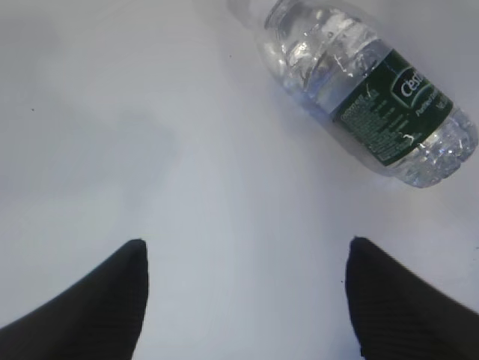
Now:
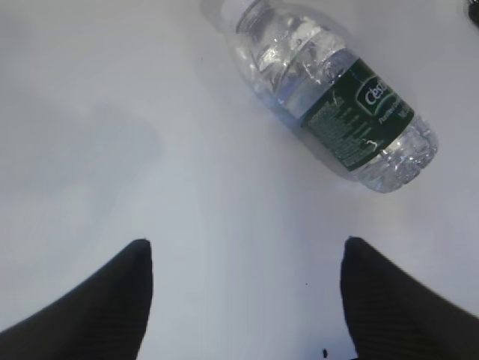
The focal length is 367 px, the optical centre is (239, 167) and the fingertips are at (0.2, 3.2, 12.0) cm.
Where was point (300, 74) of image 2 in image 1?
[330, 68]
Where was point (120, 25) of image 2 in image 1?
[150, 26]
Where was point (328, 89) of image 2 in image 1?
[362, 82]
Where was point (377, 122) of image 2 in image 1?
[414, 115]
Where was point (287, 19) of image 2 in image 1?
[316, 12]
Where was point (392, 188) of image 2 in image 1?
[430, 183]
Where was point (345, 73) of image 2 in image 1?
[379, 65]
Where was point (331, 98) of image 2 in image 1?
[364, 91]
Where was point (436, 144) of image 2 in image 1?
[476, 136]
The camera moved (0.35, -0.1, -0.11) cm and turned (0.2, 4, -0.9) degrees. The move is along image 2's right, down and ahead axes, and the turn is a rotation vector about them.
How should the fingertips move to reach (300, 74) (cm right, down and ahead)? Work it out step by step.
Same point in image 1: (330, 68)
Lens distortion: small
Corrected for the turn = (330, 68) rotated by (-0.2, -4, 0.9) degrees = (305, 72)
Disparity in x = 305 - 300 = 5 px, too small to triangulate
Depth ~ 24.9 cm
Right of the camera = (x - centre x) * depth / focal length = (300 - 239) * 24.9 / 367 = 4.1 cm
Down from the camera = (y - centre y) * depth / focal length = (74 - 167) * 24.9 / 367 = -6.3 cm
From the fingertips = (right, down, depth) - fingertips = (4.1, -6.3, 24.9) - (0.2, 3.2, 12.0) = (3.9, -9.5, 12.9) cm
If I closed now, would that point be between the fingertips? no
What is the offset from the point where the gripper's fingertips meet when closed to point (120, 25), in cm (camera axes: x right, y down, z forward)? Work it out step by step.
Same point in image 1: (150, 26)
Lens distortion: small
Corrected for the turn = (150, 26) rotated by (-0.2, -4, 0.9) degrees = (125, 23)
Disparity in x = 125 - 120 = 5 px, too small to triangulate
Depth ~ 28.8 cm
Right of the camera ~ -9.2 cm
Down from the camera ~ -11.0 cm
From the fingertips = (right, down, depth) - fingertips = (-9.2, -11.0, 28.8) - (0.2, 3.2, 12.0) = (-9.4, -14.2, 16.8) cm
If I closed now, would that point be between the fingertips? no
